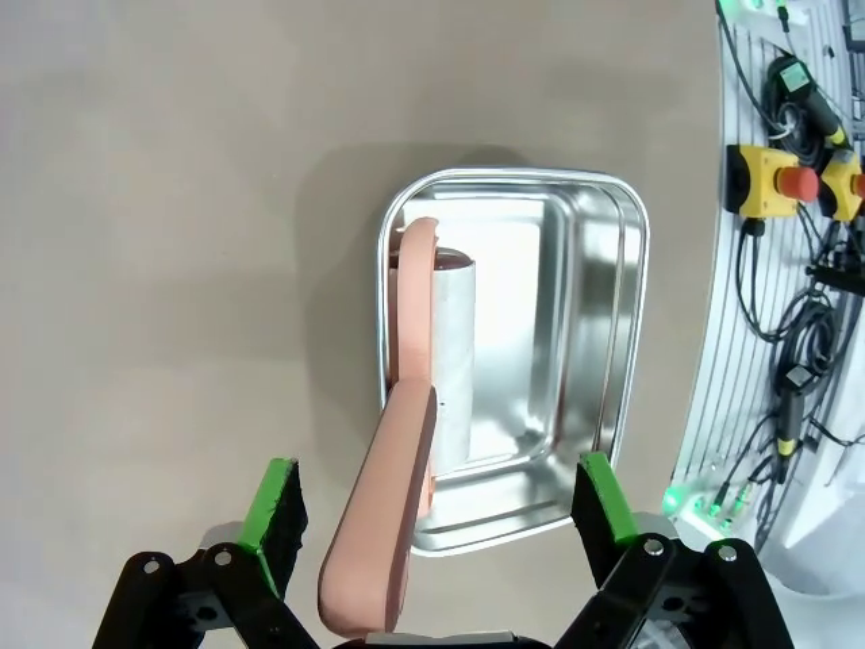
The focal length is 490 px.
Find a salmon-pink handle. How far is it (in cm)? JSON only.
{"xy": [361, 580], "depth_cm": 10.0}
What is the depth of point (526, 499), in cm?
26.8
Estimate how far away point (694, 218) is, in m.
0.29
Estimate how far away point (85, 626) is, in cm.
24.2
